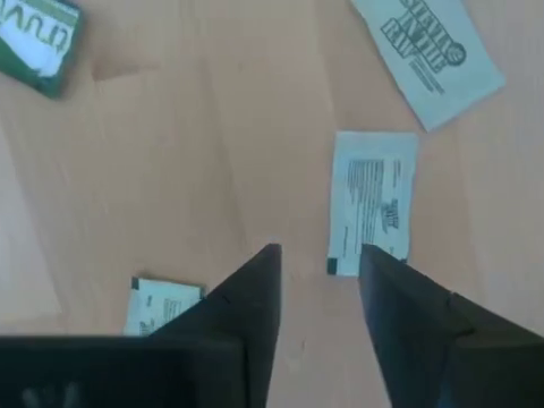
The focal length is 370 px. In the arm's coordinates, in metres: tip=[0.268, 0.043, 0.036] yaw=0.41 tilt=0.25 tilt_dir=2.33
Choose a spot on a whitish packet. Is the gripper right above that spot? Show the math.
Whitish packet: pixel (373, 203)
Spot straight below the gripper: (323, 238)
Offset right in the image ~ 0.019 m
Offset up in the image ~ 0.014 m
Image right, in the arm's axes = (cos(yaw), sin(yaw)) = (cos(0.41), sin(0.41)) = (0.917, 0.399)
Image up, in the arm's axes = (-sin(yaw), cos(yaw)) = (-0.399, 0.917)
Move = offset right * image right + offset up * image up = 0.019 * (0.917, 0.399) + 0.014 * (-0.399, 0.917) = (0.012, 0.020) m
Goal = tip + move = (0.268, 0.043) + (0.012, 0.020) = (0.280, 0.063) m
Length of the move = sqrt(0.012**2 + 0.020**2) = 0.023 m
Lined up (within 0.02 m)? 0.023 >= 0.02, so no
